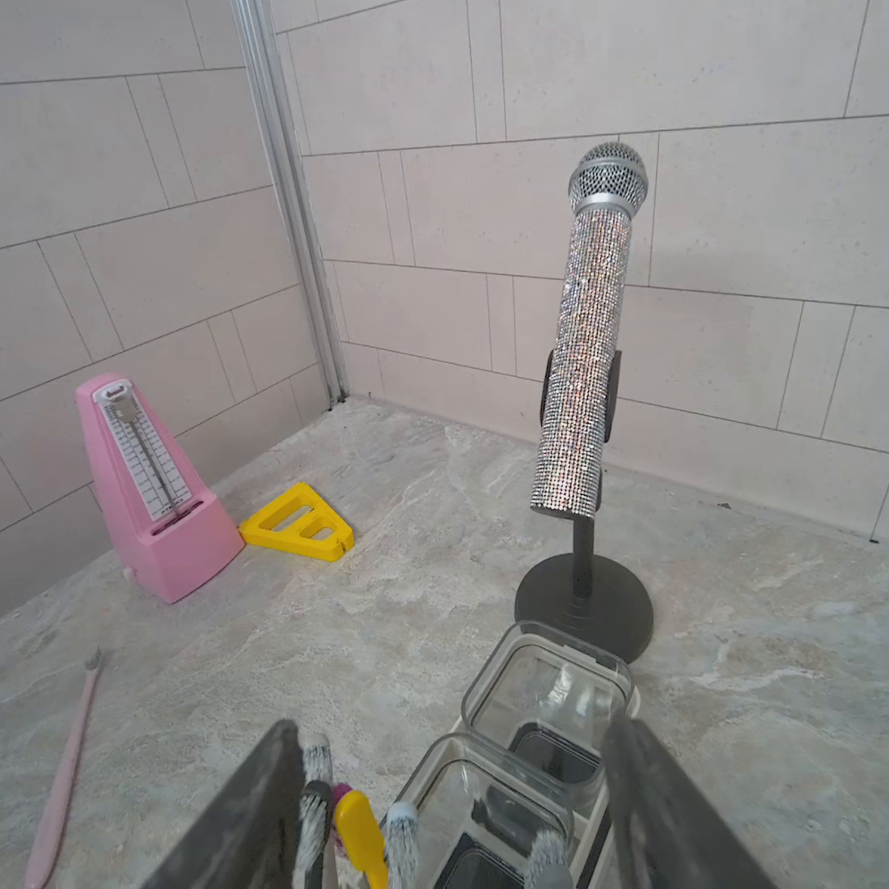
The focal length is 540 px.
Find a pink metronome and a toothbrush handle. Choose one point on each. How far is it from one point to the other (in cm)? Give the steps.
Pink metronome: pixel (168, 522), depth ≈ 53.2 cm
Toothbrush handle: pixel (50, 830), depth ≈ 37.8 cm
Offset in the image plane ≈ 17.5 cm
Depth offset = 53.2 - 37.8 = 15.4 cm
Straight-line distance = sqrt(offset in the image plane^2 + depth offset^2) = sqrt(17.5^2 + 15.4^2) = 23.3 cm
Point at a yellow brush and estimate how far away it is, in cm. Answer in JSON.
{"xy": [352, 816], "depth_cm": 18.0}
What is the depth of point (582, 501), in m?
0.317
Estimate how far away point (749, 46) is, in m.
0.401
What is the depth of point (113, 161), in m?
0.609
